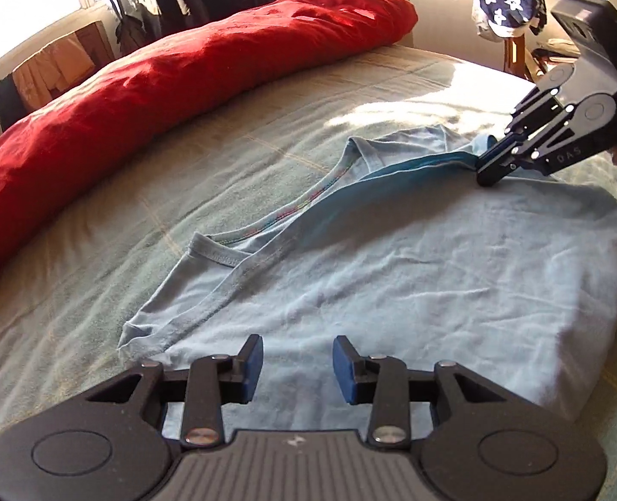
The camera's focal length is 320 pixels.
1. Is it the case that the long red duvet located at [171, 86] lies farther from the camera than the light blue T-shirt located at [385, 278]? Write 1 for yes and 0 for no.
1
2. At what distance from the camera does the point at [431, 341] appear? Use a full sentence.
The z-distance from the camera to the point at [431, 341] is 15.5 cm.
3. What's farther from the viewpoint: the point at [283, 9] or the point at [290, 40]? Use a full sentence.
Between the point at [290, 40] and the point at [283, 9], the one that lies farther from the camera is the point at [283, 9].
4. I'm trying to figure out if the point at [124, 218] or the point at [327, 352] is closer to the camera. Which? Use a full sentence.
Looking at the point at [124, 218] and the point at [327, 352], the camera sits closer to the point at [327, 352].
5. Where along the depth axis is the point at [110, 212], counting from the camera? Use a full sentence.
The z-distance from the camera to the point at [110, 212] is 33.2 cm.
